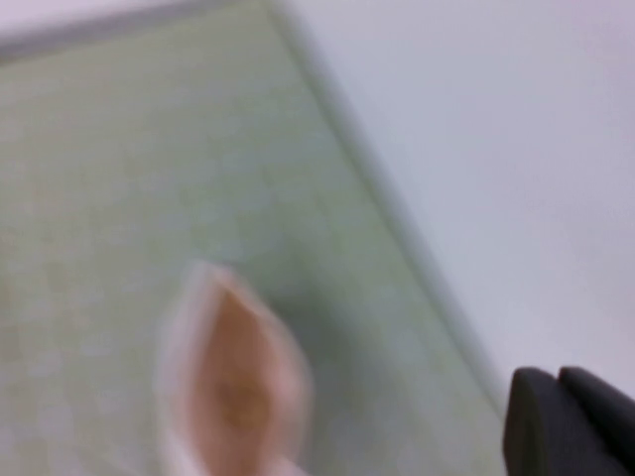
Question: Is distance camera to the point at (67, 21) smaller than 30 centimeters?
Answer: nope

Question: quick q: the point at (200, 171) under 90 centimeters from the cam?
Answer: yep

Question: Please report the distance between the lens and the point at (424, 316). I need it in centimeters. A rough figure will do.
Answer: 55 centimeters

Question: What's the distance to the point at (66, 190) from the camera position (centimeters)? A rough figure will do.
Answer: 55 centimeters

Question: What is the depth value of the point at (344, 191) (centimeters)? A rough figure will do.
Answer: 60 centimeters

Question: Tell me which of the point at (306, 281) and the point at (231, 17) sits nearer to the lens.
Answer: the point at (306, 281)

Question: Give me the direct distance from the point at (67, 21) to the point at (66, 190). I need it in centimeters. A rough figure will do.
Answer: 23 centimeters

